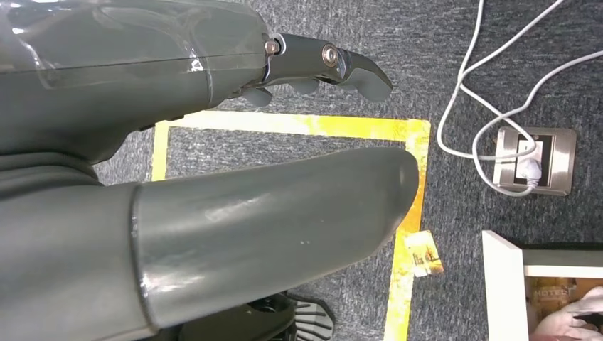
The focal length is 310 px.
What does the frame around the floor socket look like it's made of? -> It looks like it's made of metal.
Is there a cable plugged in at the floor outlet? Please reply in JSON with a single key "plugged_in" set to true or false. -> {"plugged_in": true}
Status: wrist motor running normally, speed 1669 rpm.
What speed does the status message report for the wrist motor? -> 1669 rpm
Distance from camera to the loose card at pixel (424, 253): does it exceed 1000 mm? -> nope
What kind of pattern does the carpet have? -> Mottled, streaky flecks
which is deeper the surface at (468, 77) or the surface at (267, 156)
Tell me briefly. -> The surface at (267, 156), it's more distant.
